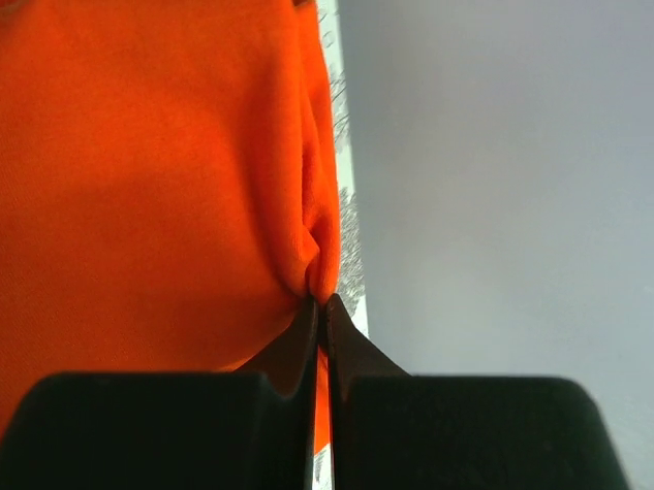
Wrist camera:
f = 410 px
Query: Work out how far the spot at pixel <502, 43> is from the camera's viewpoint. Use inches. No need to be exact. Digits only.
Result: 7
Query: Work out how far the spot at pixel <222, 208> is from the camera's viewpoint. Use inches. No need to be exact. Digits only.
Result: 5
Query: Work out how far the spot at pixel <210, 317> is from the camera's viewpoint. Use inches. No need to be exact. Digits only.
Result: 6
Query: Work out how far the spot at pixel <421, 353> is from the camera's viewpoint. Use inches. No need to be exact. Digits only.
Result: 13
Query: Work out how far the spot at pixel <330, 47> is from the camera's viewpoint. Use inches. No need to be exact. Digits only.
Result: 8
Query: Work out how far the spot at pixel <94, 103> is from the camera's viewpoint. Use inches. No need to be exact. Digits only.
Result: 5
